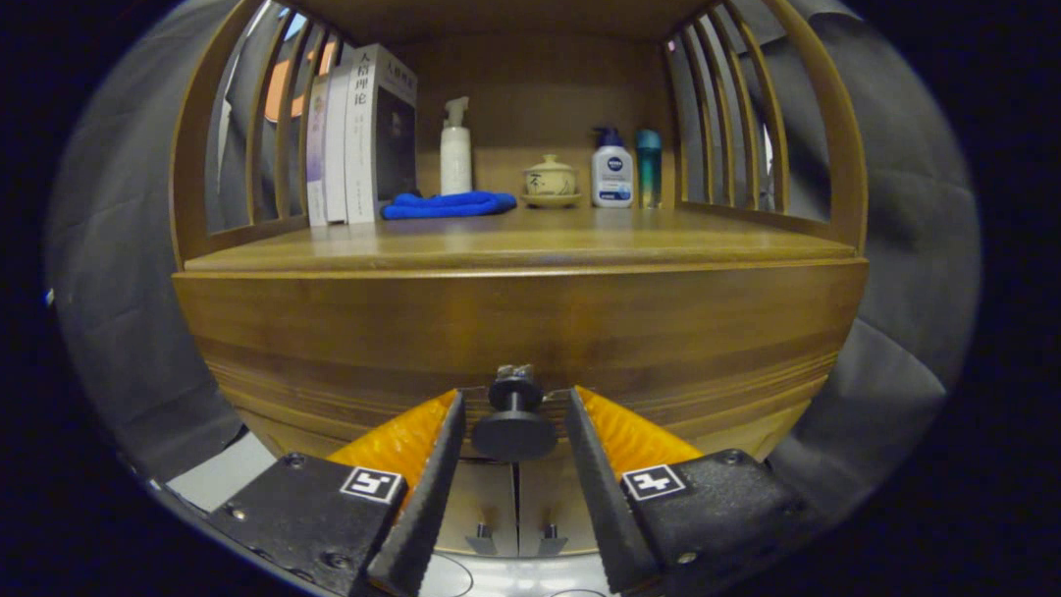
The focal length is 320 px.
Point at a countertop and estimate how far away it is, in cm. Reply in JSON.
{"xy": [518, 244], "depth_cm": 15.4}
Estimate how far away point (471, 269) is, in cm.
13.6
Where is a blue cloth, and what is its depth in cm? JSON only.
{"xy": [450, 204], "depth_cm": 34.6}
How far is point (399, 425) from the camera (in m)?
0.105
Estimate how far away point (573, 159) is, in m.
0.459
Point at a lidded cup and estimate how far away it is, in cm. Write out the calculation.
Pixel: (551, 178)
Endpoints: (524, 181), (577, 181)
Span in the image = 577 − 524 = 53 px
True span ≈ 7.1 cm
Distance = focal length × true span ÷ span in the image = 320 × 7.1 ÷ 53 = 42.9 cm
